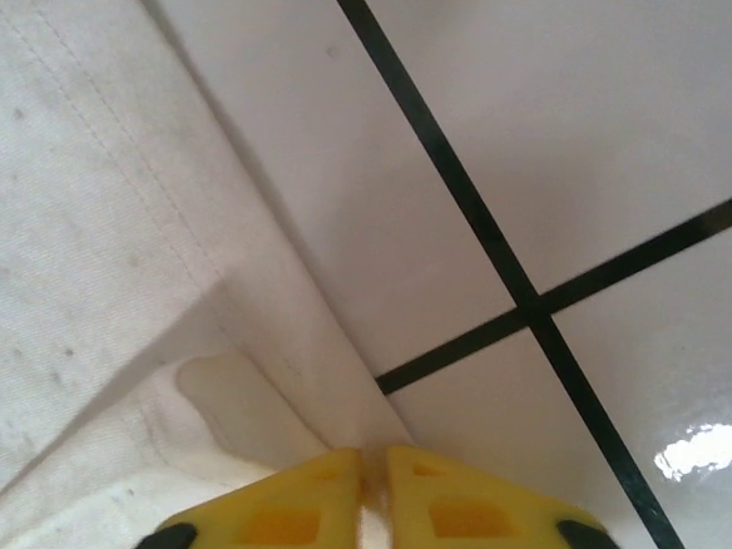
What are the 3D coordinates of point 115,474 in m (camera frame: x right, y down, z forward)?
(-0.056, 0.045, 0.109)

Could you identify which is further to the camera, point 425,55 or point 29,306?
point 29,306

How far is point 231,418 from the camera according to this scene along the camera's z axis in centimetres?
10.1

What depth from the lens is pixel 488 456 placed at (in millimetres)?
91

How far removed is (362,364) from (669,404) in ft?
0.175

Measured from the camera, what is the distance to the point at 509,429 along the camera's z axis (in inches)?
3.52

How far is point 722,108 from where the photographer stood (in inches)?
2.88

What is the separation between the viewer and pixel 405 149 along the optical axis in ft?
0.283

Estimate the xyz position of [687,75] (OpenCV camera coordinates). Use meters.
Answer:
(0.047, -0.029, 0.074)

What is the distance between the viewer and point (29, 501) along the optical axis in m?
0.119

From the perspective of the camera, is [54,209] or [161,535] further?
[54,209]

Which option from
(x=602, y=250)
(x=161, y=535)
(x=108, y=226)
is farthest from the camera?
(x=108, y=226)

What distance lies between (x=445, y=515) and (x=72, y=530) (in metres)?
0.098

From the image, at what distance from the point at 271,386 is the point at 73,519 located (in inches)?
2.49

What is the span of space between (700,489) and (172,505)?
0.344 ft

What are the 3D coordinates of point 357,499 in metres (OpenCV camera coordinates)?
(-0.001, 0.032, 0.070)

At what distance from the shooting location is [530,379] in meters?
0.087

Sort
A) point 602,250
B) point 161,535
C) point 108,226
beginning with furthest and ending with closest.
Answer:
point 108,226, point 602,250, point 161,535

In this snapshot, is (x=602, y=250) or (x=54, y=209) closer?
(x=602, y=250)

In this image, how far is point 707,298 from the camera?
0.078m

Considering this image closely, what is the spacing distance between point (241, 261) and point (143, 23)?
49 millimetres

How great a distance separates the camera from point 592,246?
0.081 meters
